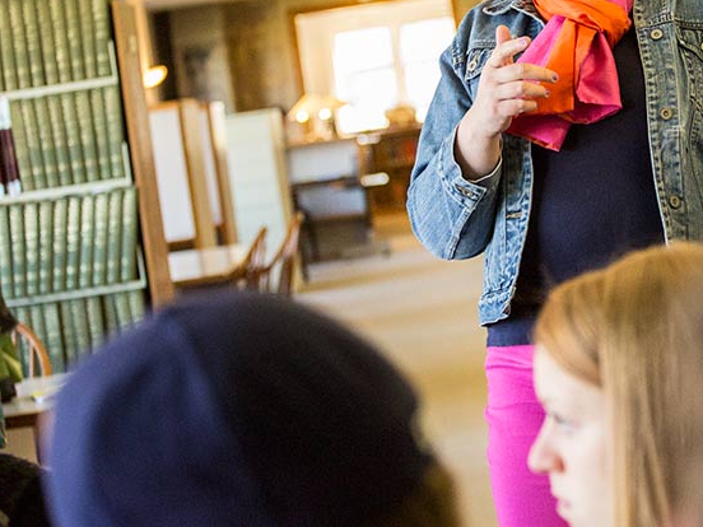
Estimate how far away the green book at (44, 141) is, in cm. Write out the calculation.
Endpoints: (34, 98), (48, 187)
Real size ≈ 39.7 cm
Size in pixels = √((48 - 34)² + (187 - 98)²) = 90 px
Focal length ≈ 1390 px
Distance from the camera = focal length · real size / size in pixels = 1390 · 39.7 / 90 = 613.1 cm
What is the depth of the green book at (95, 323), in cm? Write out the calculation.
Endpoints: (93, 296), (92, 349)
Real size ≈ 23.0 cm
Size in pixels = √((93 - 92)² + (349 - 296)²) = 53 px
Distance from the camera = focal length · real size / size in pixels = 1390 · 23.0 / 53 = 603.2 cm
